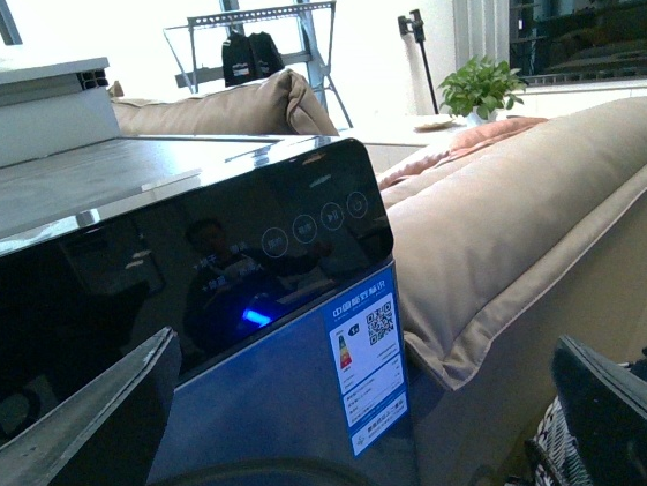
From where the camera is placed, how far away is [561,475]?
0.512 metres

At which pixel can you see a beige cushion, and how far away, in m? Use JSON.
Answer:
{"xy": [524, 232], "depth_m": 0.520}

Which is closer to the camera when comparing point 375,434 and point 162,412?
point 162,412

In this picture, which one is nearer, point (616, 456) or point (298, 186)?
point (616, 456)

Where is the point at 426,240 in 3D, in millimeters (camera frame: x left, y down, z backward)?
(-103, -2, -466)

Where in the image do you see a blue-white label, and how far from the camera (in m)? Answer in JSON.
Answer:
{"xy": [368, 372], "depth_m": 0.342}

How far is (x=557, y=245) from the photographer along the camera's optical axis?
558mm

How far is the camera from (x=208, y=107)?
853 mm

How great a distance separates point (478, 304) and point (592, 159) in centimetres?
37.4

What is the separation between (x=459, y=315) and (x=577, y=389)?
0.353 m

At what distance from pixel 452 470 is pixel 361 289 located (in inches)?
11.35

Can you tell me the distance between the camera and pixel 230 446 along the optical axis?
267mm

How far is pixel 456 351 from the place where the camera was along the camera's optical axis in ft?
1.384

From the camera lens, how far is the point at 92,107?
0.719m

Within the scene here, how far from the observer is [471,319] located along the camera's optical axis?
44.3cm

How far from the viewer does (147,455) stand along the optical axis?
0.085 meters

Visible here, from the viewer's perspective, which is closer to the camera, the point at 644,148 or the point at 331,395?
the point at 331,395

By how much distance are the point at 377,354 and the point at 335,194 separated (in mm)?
130

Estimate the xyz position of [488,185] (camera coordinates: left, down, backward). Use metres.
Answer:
(-0.205, -0.071, -0.578)
